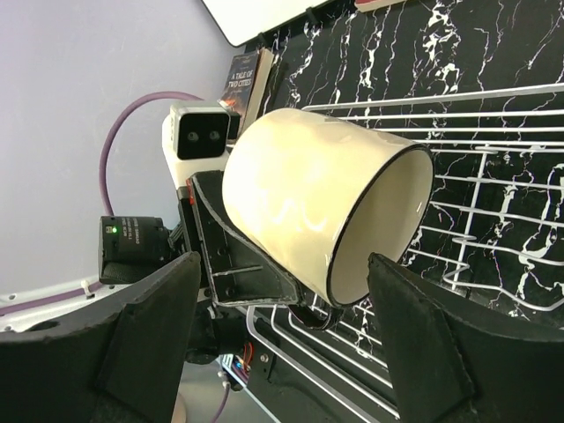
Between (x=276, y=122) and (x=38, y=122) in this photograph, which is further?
(x=38, y=122)

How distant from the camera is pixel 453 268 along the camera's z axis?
38.9cm

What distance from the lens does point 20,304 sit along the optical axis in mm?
351

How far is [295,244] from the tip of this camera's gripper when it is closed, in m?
0.013

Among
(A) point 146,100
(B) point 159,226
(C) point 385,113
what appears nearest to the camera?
(B) point 159,226

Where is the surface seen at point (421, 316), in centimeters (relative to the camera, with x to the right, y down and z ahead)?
(3.5, 2.6, 8.8)

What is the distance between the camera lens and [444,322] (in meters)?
0.076

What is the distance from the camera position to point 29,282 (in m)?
0.678

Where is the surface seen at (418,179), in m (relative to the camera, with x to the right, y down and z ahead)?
(0.070, -0.019, 0.181)

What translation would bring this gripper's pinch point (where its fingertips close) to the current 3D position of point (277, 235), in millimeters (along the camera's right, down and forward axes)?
(-2, -9, 18)

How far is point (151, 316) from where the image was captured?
9.5 cm

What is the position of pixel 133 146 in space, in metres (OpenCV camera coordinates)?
(-0.332, -0.150, 0.750)

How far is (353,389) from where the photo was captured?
0.452 m

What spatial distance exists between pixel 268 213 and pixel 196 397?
66.4 cm

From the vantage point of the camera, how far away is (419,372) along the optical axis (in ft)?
0.296

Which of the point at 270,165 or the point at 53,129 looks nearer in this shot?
the point at 270,165

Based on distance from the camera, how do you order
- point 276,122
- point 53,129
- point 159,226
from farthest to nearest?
1. point 53,129
2. point 159,226
3. point 276,122

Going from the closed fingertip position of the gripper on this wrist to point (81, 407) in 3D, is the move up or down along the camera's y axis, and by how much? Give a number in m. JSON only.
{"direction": "down", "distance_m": 0.018}

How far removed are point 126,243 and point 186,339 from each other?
197 mm

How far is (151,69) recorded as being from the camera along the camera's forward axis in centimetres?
74.1

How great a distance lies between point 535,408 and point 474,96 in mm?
428

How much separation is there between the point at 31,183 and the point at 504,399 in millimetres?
794

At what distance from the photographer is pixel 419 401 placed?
9.1cm

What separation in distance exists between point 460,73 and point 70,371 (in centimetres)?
48.4

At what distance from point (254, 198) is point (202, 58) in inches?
29.46

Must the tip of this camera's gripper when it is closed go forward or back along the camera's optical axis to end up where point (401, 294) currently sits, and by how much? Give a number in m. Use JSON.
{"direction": "back", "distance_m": 0.046}

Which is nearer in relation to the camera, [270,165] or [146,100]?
[270,165]
